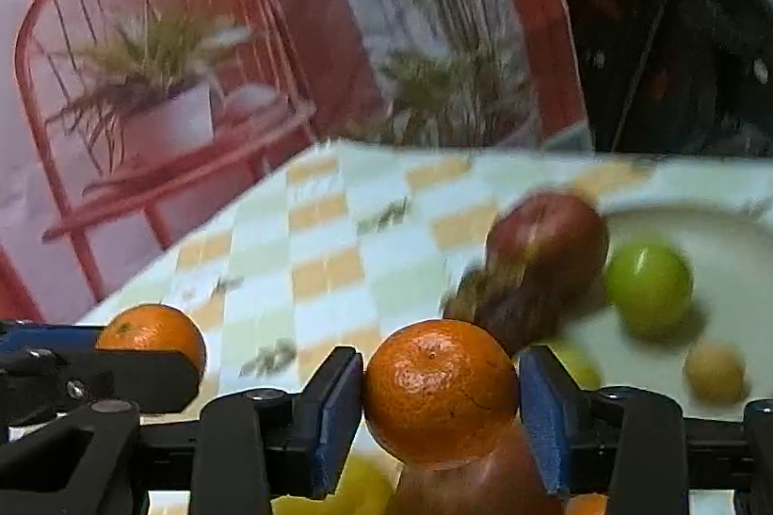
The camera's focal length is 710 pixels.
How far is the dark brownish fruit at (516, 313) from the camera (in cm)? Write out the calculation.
Real span ≈ 4.8 cm
Edges: (462, 279), (552, 335)
Span in pixels = √((552 - 462)² + (335 - 279)²) = 106 px
Depth = focal length · real span / span in pixels = 710 · 4.8 / 106 = 32.2 cm
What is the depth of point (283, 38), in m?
0.961
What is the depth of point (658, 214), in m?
0.380
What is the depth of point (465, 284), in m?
0.317
